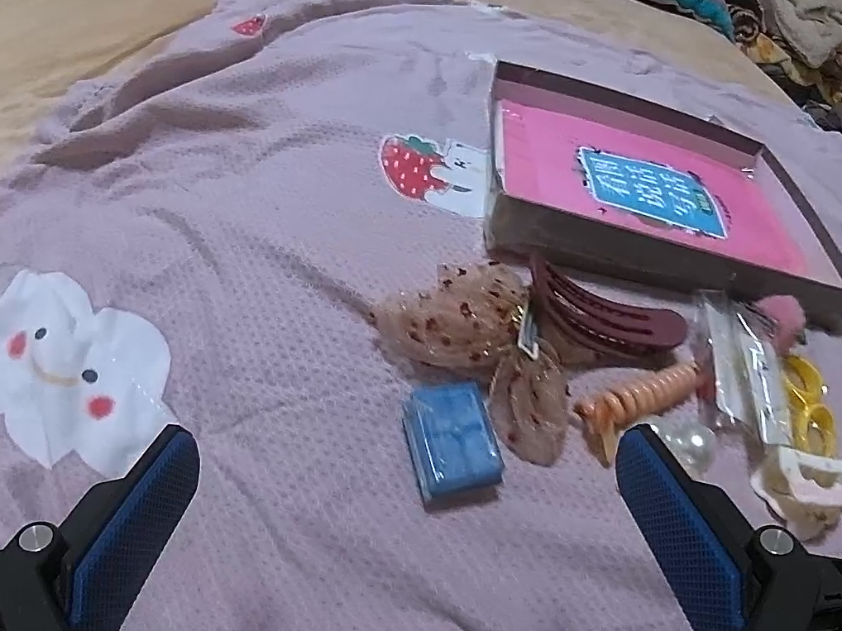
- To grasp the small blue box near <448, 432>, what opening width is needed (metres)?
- 0.033 m
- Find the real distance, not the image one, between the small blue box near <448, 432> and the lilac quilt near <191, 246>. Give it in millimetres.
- 174 mm
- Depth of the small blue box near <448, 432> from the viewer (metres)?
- 0.192 m
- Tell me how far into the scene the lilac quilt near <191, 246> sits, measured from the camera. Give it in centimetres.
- 26.6 cm
